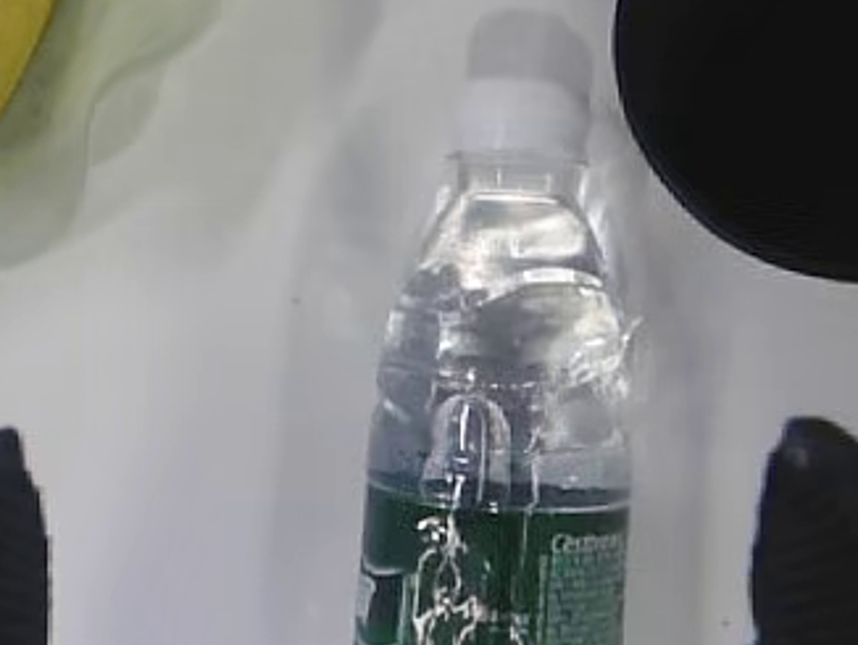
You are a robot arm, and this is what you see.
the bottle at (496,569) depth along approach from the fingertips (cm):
11
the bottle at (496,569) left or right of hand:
right
